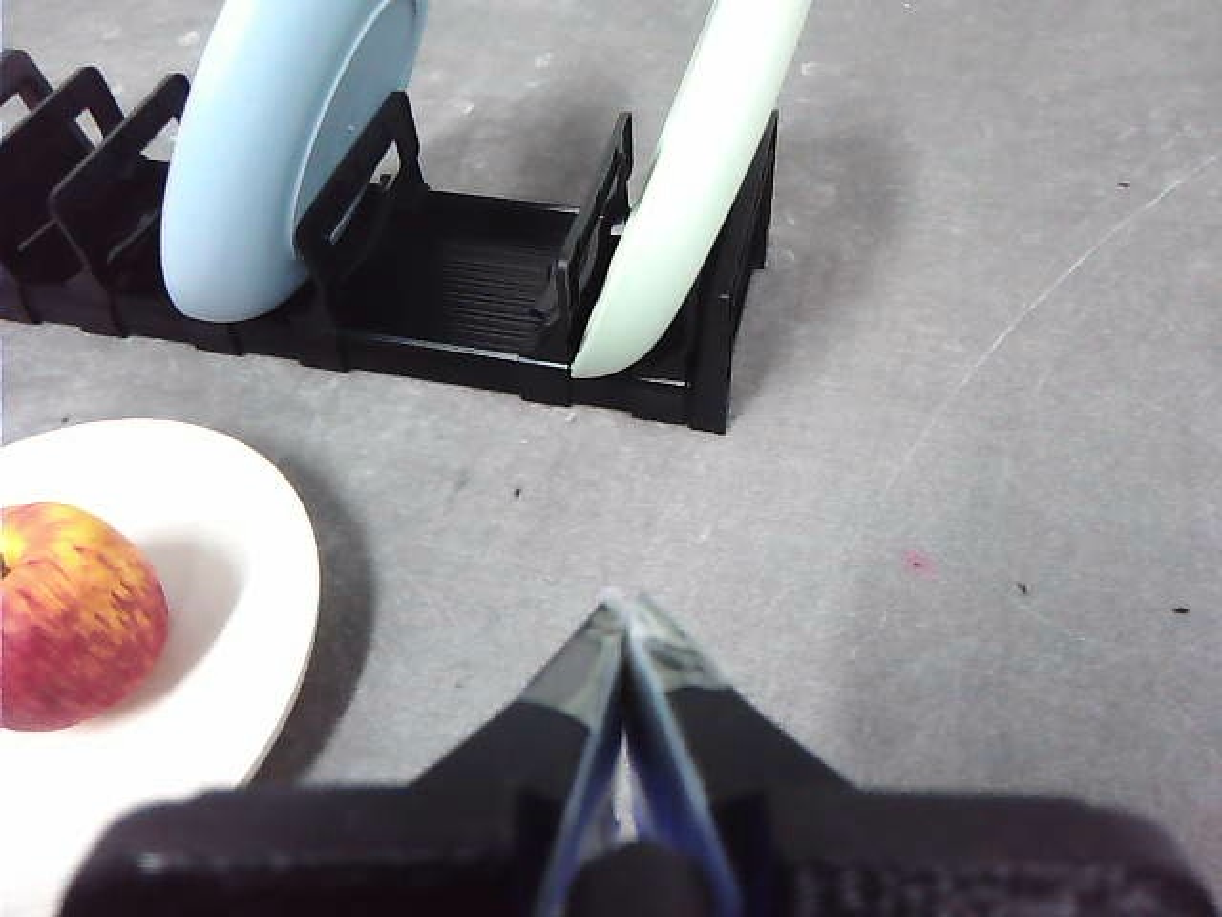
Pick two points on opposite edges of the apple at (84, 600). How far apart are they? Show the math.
Physical size ~ 6.6 cm
Endpoints: (84, 512), (84, 719)
Size in the image = 719 - 512 = 207 px
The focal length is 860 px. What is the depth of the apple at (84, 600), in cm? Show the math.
Depth = focal length * physical size / size in the image = 860 * 6.6 / 207 = 27.4 cm
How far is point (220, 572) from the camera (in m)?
0.34
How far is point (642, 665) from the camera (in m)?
0.10
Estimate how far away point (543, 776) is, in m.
0.08
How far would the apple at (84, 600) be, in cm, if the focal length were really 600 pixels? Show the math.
Depth = focal length * physical size / size in the image = 600 * 6.6 / 207 = 19.1 cm
